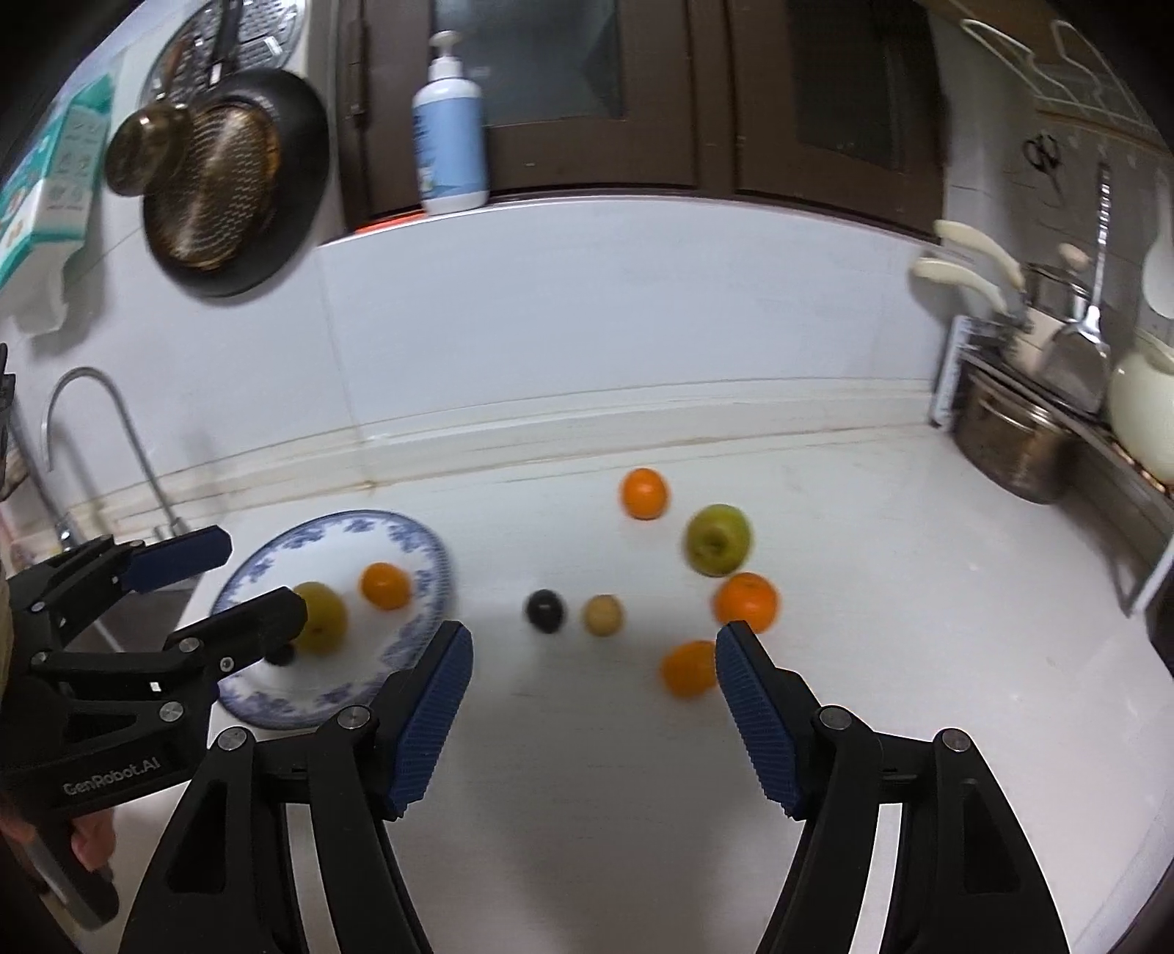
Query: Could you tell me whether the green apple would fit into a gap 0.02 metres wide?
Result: no
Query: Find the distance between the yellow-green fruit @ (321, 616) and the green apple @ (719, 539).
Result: 0.264 metres
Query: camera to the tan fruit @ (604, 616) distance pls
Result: 0.265 metres
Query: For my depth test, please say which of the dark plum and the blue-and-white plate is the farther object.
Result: the blue-and-white plate
